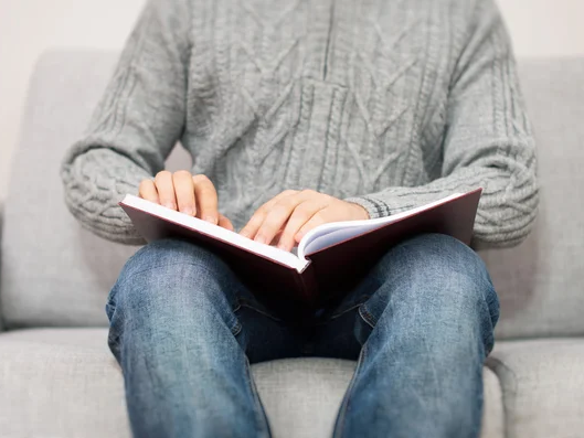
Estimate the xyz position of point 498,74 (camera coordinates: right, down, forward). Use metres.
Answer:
(0.32, -0.23, 1.00)

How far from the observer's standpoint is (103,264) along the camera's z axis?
1174mm

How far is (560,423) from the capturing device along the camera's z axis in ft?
2.23

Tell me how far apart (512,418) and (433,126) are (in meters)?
0.49

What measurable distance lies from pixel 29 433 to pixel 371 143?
609 mm

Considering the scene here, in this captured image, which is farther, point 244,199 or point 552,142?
point 552,142

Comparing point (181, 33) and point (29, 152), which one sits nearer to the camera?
point (181, 33)

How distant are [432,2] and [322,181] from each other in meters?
0.36

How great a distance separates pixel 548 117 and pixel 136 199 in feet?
2.77

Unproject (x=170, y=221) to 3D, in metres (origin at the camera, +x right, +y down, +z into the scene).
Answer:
(-0.12, 0.00, 0.62)

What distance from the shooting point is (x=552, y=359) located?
0.74 meters

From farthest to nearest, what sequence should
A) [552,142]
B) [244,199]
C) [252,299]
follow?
[552,142] > [244,199] > [252,299]

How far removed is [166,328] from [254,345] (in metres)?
0.21

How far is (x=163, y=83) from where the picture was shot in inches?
39.3

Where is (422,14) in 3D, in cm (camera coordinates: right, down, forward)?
(21, -33, 103)

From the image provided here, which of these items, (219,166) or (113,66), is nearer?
(219,166)

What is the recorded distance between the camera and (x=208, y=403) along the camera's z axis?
528 millimetres

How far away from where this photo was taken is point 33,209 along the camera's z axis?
3.87 feet

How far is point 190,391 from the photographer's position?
536 millimetres

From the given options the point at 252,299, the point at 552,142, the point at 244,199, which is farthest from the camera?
the point at 552,142

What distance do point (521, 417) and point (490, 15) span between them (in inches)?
25.5

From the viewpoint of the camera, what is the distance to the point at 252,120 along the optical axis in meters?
0.98

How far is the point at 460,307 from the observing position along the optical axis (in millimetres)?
603
